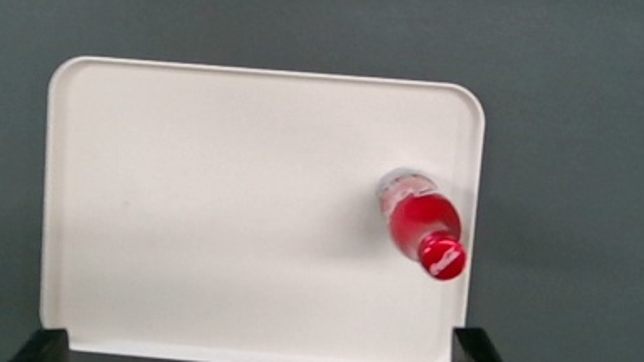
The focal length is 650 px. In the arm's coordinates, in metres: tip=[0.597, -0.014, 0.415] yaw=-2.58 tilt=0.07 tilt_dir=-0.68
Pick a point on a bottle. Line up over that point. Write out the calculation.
Bottle: pixel (421, 228)
Where the gripper would land: (296, 147)
Offset right in the picture: about 0.087 m
Offset up in the picture: about -0.040 m
Picture right, in the arm's axes = (cos(yaw), sin(yaw)) = (cos(-2.58), sin(-2.58)) = (-0.846, -0.533)
Picture up, in the arm's axes = (-sin(yaw), cos(yaw)) = (0.533, -0.846)
Move = offset right * picture right + offset up * picture up = 0.087 * (-0.846, -0.533) + (-0.040) * (0.533, -0.846) = (-0.095, -0.013) m
Target = tip + move = (0.597, -0.014) + (-0.095, -0.013) = (0.502, -0.027) m
Distance to move = sqrt((-0.095)^2 + (-0.013)^2) = 0.096 m
Lined up before the move (within 0.02 m)? 0.096 >= 0.02, so no
